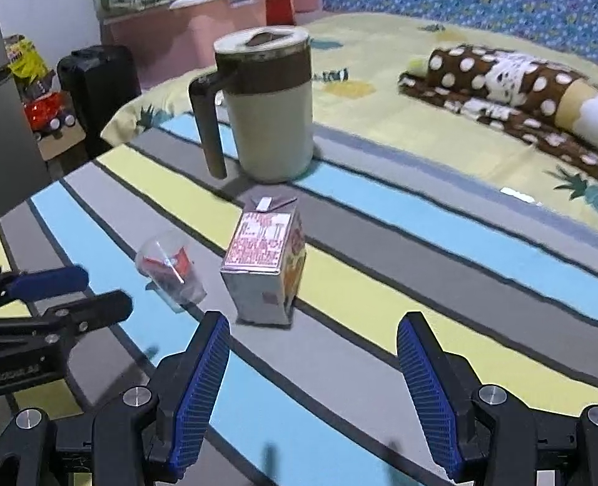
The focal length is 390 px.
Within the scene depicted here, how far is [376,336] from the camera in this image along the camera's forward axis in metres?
0.233

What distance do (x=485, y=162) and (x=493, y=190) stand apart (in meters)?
0.192

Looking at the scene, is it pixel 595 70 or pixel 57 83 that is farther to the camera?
pixel 57 83

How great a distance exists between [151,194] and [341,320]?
24.1cm

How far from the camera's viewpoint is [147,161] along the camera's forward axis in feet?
1.391

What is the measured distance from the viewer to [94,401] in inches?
8.14

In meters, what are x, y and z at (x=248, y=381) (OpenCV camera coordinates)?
(-0.030, 0.082, 0.217)

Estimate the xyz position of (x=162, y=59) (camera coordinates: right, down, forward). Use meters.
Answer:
(-0.433, -0.572, 1.059)

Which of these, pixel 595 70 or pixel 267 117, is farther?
pixel 595 70

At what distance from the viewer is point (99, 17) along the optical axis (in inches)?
42.31

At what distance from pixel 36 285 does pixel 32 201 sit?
9.98 inches

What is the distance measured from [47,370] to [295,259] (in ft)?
0.547

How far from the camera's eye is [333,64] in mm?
842

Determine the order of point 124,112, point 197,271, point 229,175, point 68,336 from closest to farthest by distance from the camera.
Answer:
point 68,336, point 197,271, point 229,175, point 124,112

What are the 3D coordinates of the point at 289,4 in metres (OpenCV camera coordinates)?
(-0.042, -0.903, 1.266)

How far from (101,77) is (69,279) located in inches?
39.81

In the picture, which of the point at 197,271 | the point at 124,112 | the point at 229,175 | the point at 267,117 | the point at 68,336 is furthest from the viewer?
the point at 124,112

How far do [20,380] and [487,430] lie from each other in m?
0.165

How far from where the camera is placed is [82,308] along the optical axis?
175mm

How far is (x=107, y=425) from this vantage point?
65 mm

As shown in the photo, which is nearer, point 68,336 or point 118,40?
point 68,336

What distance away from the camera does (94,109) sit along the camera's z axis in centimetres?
100.1

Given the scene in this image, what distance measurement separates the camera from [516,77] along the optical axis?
20.47 inches
